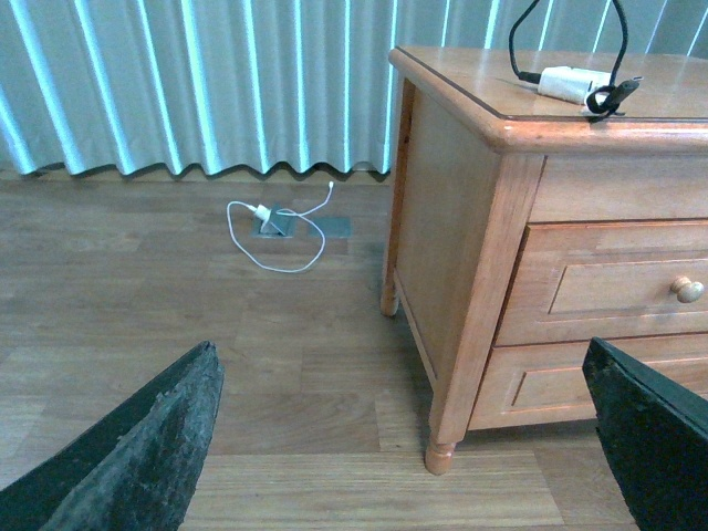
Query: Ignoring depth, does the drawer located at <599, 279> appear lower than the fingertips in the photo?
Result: No.
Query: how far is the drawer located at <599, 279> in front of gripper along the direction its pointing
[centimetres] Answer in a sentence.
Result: The forward offset of the drawer located at <599, 279> from the gripper's fingertips along the gripper's pointing direction is 30.5 cm.
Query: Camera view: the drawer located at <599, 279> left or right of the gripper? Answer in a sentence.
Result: Compared with the jaws, the drawer located at <599, 279> is off to the right.
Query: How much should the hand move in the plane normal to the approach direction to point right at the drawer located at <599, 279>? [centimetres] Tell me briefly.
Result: Move 24.2 cm to the right and 16.1 cm down.
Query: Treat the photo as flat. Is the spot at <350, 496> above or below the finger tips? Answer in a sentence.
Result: In the photo, the spot at <350, 496> is below the finger tips.
